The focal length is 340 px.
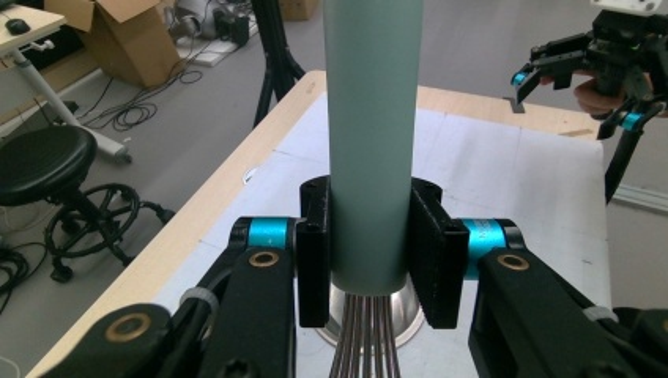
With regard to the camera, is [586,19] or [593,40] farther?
[586,19]

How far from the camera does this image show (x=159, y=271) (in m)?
0.461

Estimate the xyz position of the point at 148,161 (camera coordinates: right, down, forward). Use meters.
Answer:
(-0.856, -0.128, 1.572)

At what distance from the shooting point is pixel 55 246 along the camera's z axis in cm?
114.7

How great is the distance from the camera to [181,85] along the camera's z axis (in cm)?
198.2

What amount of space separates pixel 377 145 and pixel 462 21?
2.433 meters

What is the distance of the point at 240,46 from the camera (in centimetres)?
221.2

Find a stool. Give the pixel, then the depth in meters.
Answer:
[49, 167], 0.948 meters

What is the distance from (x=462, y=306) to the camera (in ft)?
1.260

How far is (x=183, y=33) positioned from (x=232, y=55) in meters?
0.348

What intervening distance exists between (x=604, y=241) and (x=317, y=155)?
41.8cm

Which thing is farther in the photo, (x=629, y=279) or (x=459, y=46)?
(x=459, y=46)

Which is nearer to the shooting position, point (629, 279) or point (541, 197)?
point (541, 197)

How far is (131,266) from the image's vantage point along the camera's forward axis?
18.99 inches

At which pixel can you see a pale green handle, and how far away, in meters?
(371, 133), 0.080 meters

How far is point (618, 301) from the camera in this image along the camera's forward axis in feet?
3.233

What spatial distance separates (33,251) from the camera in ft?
4.232

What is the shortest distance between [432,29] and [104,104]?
198.0cm

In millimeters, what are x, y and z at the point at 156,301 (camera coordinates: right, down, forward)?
(-225, 142, 431)
